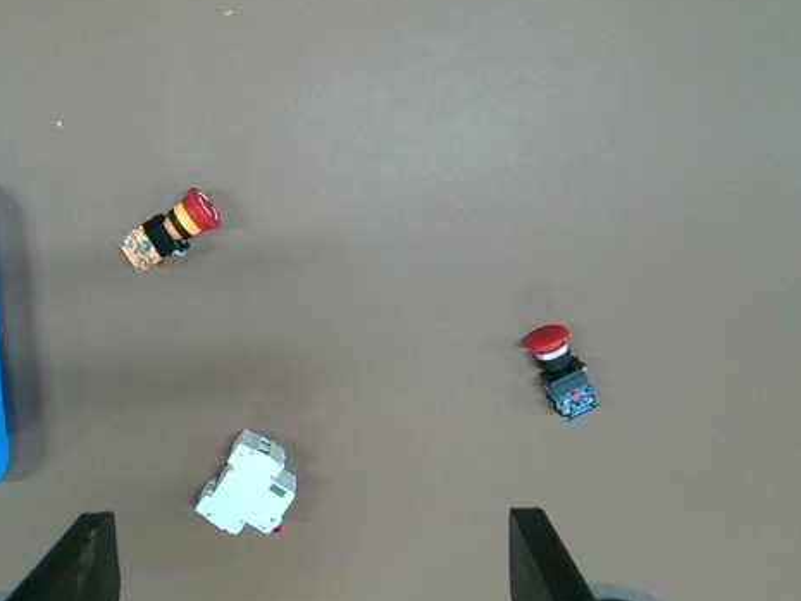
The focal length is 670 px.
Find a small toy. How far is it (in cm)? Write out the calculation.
Location: (565, 381)
Edge pixels: (540, 327), (583, 414)
Apparent span = √((583 − 540)² + (414 − 327)²) = 97 px
Real span ≈ 8.4 cm
Distance = focal length × real span ÷ apparent span = 670 × 8.4 ÷ 97 = 58.0 cm
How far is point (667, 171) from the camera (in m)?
0.580
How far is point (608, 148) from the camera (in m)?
0.575
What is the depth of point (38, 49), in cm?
54.0
